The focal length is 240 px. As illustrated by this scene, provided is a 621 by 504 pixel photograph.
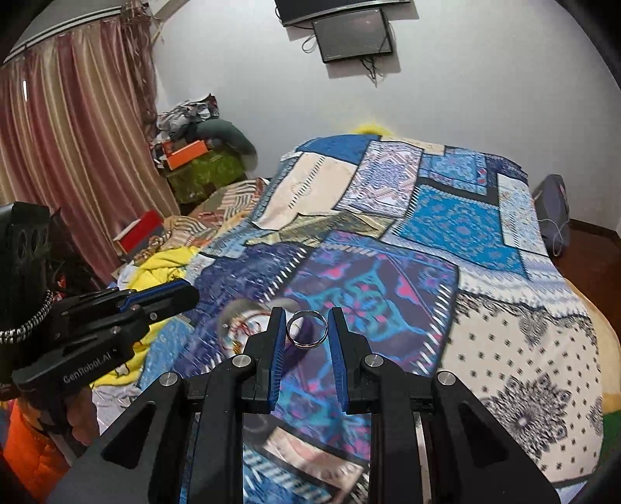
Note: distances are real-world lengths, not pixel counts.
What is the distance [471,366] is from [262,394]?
8.62 inches

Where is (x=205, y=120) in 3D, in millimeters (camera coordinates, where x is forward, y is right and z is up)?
(1394, -689, 958)

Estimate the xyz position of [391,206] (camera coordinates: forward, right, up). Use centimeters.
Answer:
(51.7, 20.5, 11.6)

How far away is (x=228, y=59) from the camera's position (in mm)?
1203

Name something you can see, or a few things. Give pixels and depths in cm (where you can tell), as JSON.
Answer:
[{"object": "heart-shaped box", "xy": [248, 330]}, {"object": "patchwork bedspread", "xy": [446, 216], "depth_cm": 45.7}, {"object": "dark screen", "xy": [351, 37]}, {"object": "larger silver ring", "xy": [306, 330]}]

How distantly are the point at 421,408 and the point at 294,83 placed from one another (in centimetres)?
161.0

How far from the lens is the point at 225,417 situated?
52mm

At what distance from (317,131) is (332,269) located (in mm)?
1356

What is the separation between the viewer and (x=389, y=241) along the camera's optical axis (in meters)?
0.349

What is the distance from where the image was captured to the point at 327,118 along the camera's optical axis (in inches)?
51.01

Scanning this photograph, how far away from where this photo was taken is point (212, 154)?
1.486m

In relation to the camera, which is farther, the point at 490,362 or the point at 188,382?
the point at 490,362

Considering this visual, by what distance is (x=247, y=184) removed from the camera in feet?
3.599

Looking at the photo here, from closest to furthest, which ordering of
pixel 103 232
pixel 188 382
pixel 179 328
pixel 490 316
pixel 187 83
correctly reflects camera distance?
pixel 188 382 → pixel 490 316 → pixel 179 328 → pixel 103 232 → pixel 187 83

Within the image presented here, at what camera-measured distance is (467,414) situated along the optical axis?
4.9cm

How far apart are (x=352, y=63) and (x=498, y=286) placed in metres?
1.350

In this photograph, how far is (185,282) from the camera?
161 mm

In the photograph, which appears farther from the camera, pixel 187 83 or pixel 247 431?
pixel 187 83
